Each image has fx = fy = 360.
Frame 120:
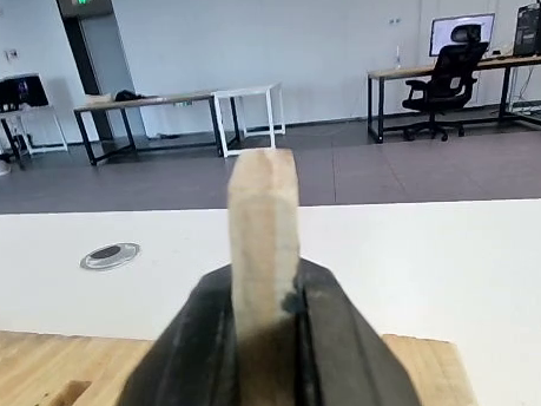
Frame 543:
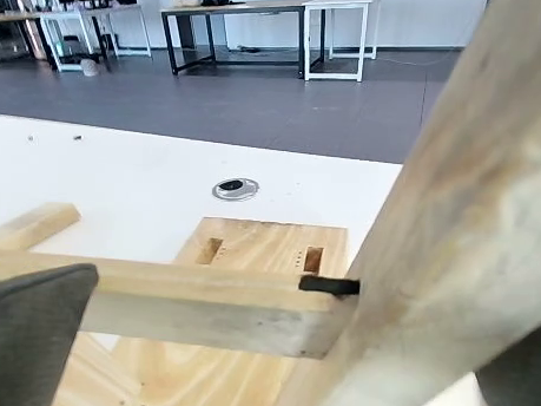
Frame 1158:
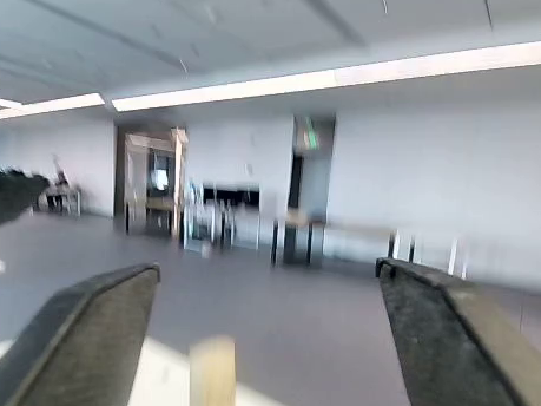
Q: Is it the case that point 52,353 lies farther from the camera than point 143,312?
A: No
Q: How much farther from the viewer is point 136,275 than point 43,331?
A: Around 0.023 meters, I think.
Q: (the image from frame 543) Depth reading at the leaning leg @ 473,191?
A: Looks like 0.055 meters.
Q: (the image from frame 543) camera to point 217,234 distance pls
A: Its depth is about 0.332 meters.
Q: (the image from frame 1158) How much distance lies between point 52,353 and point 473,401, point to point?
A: Looks like 0.071 meters.
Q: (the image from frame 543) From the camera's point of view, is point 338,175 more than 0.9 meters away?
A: No
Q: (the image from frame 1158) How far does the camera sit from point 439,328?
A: Depth: 0.066 meters.
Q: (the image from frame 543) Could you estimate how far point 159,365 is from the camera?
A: 0.218 meters from the camera.
